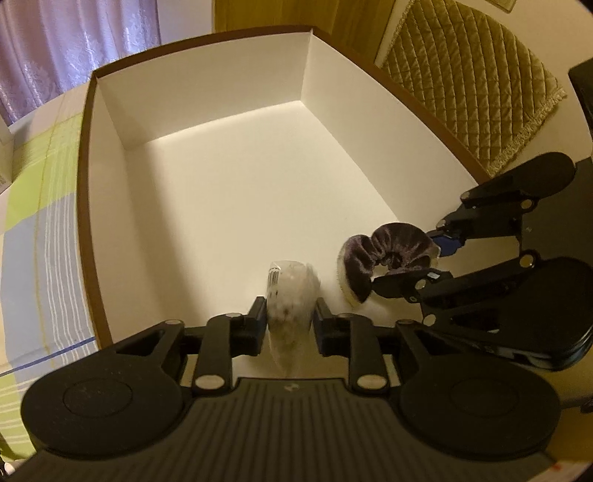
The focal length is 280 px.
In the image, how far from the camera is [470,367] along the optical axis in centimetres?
5.7

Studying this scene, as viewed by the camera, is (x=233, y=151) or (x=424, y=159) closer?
(x=424, y=159)

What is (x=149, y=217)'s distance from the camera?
0.240m

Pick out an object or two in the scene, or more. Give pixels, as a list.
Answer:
- small clear bag (291, 297)

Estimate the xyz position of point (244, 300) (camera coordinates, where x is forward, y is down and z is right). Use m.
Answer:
(0.218, 0.052, -0.039)

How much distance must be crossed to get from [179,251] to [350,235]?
157mm

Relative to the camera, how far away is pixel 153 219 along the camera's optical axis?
24.0 cm

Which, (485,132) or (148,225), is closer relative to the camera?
(148,225)

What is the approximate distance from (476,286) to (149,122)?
0.330 meters

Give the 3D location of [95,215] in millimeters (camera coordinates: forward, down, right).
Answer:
(129, -12, -112)

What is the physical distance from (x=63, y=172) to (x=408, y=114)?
1.290 feet

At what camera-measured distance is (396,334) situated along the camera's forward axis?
9.0cm

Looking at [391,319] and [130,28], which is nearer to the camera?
[391,319]

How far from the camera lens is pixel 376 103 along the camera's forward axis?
9.06 inches

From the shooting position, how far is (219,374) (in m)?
0.063

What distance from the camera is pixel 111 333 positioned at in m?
0.097

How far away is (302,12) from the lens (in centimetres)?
46.9

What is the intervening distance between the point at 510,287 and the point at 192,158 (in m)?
0.299
